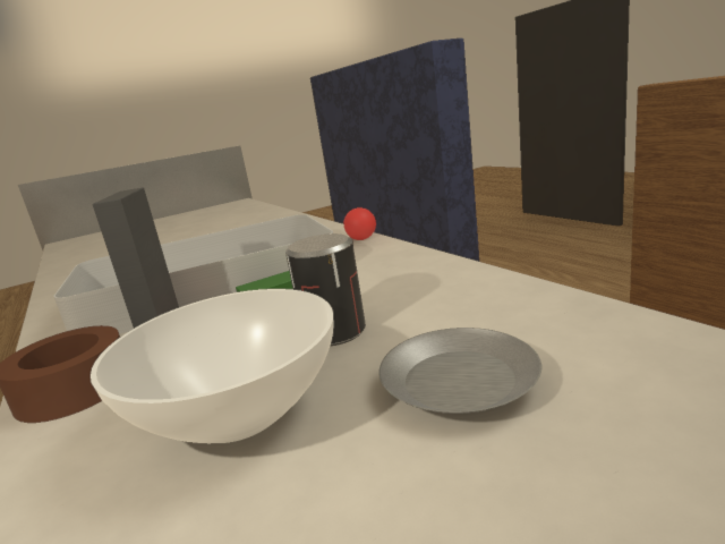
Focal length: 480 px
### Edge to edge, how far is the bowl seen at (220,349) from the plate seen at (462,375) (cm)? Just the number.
5.1

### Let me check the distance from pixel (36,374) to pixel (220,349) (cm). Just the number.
17.1

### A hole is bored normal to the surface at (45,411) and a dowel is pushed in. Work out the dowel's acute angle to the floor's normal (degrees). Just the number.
90

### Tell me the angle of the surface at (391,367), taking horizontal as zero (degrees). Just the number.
36

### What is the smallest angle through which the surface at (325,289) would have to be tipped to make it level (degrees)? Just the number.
90

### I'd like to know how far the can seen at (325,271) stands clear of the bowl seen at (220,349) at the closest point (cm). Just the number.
2.4

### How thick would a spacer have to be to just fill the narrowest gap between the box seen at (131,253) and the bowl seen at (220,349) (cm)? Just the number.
9.5

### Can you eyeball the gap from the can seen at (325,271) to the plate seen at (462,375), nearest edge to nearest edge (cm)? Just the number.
7.4

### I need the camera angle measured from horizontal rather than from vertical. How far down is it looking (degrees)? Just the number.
19

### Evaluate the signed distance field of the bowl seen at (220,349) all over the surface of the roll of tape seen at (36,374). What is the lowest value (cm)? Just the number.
6.8

